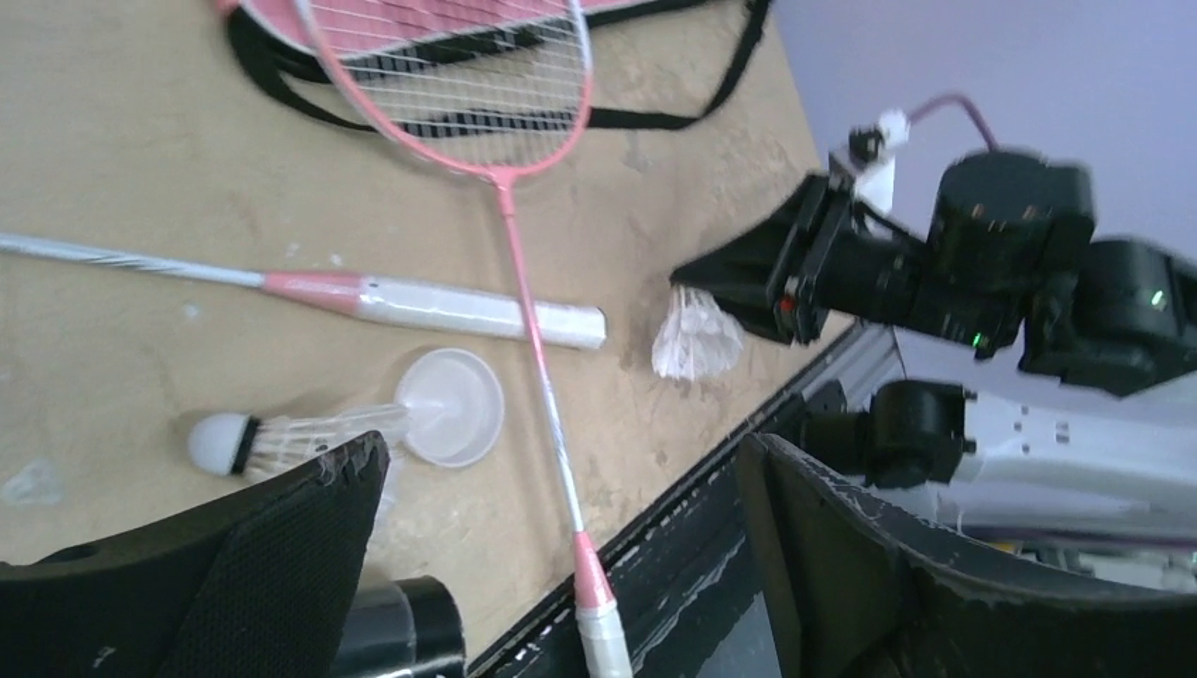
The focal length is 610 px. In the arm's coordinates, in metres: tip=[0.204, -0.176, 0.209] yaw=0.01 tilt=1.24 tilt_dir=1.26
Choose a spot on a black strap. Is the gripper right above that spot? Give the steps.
Black strap: pixel (263, 57)
Spot straight below the gripper: (307, 482)
Offset right in the image ≈ -0.056 m
Offset up in the image ≈ 0.195 m
Image right, in the arm's axes = (cos(yaw), sin(yaw)) = (cos(0.01), sin(0.01)) = (1.000, 0.010)
Image up, in the arm's axes = (-sin(yaw), cos(yaw)) = (-0.010, 1.000)
Move = offset right × image right + offset up × image up = -0.056 × (1.000, 0.010) + 0.195 × (-0.010, 1.000) = (-0.058, 0.194) m
Goal = tip + move = (0.204, -0.176) + (-0.058, 0.194) = (0.146, 0.018) m
Distance to move = √((-0.058)² + 0.194²) = 0.202 m
Lined up (within 0.02 m)? 0.202 ≥ 0.02, so no
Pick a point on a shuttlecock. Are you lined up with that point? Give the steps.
Shuttlecock: pixel (700, 335)
Spot straight below the gripper: (307, 482)
Offset right in the image ≈ 0.255 m
Offset up in the image ≈ 0.119 m
Image right, in the arm's axes = (cos(yaw), sin(yaw)) = (cos(0.01), sin(0.01)) = (1.000, 0.010)
Image up, in the arm's axes = (-sin(yaw), cos(yaw)) = (-0.010, 1.000)
Move = offset right × image right + offset up × image up = 0.255 × (1.000, 0.010) + 0.119 × (-0.010, 1.000) = (0.254, 0.122) m
Goal = tip + move = (0.204, -0.176) + (0.254, 0.122) = (0.458, -0.054) m
Distance to move = √(0.254² + 0.122²) = 0.282 m
Lined up (within 0.02 m)? 0.282 ≥ 0.02, so no
